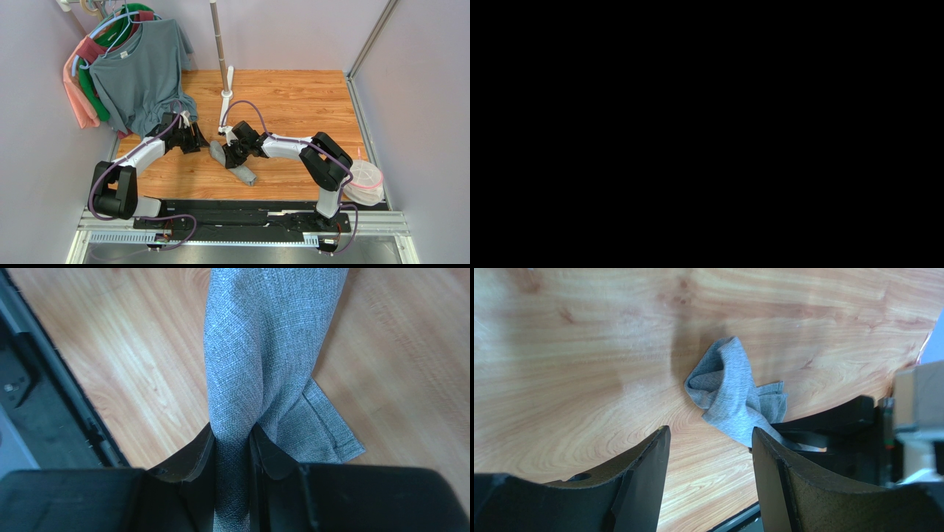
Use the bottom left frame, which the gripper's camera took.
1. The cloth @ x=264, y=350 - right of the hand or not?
yes
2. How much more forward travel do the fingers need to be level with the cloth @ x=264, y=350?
about 0.9 cm
